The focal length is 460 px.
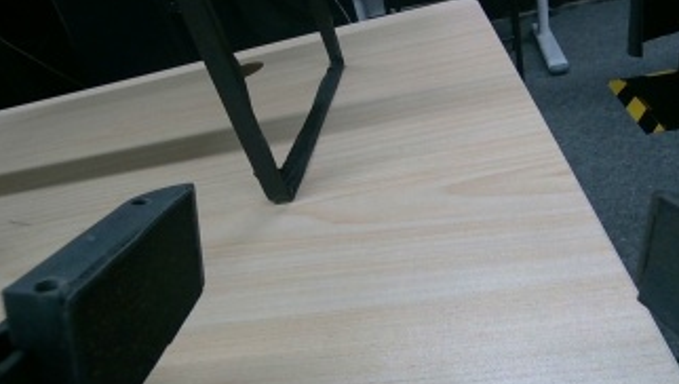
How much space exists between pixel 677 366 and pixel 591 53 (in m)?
1.804

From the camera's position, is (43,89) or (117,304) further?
(43,89)

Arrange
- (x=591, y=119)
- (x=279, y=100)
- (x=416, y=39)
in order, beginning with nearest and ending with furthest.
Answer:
(x=279, y=100), (x=416, y=39), (x=591, y=119)

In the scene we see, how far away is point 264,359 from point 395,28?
1.233 feet

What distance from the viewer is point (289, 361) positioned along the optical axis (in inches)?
6.45

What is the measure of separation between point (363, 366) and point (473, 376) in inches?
1.41

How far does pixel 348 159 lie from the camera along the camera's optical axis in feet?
0.869

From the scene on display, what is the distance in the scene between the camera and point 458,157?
0.771 feet

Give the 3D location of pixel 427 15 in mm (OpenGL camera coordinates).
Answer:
(92, 184, -464)

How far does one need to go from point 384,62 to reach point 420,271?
0.248 metres

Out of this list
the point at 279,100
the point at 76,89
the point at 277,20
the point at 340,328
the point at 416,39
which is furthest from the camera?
the point at 277,20

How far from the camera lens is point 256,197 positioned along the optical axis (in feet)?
0.857

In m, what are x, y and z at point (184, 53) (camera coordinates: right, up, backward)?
(-0.583, 0.525, -1.757)

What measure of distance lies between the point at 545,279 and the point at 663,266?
0.257ft

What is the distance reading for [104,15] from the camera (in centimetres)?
164.6

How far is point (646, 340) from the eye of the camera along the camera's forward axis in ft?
0.424

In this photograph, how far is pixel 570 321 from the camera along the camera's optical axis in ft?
0.466

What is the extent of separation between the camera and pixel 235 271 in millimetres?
213

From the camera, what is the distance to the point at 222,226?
0.246 m

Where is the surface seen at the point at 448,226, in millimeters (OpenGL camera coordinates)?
(47, -15, -194)

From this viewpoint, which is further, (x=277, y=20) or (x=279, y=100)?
(x=277, y=20)

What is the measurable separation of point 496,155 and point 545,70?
1612mm

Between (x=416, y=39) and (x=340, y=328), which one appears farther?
(x=416, y=39)
